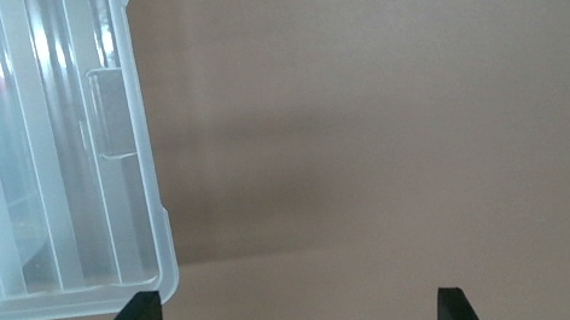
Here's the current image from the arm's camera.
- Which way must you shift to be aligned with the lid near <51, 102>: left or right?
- Left.
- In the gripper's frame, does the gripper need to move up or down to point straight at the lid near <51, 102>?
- Go up.
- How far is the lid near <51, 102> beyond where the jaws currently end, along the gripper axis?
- The lid near <51, 102> is 0.331 metres ahead.
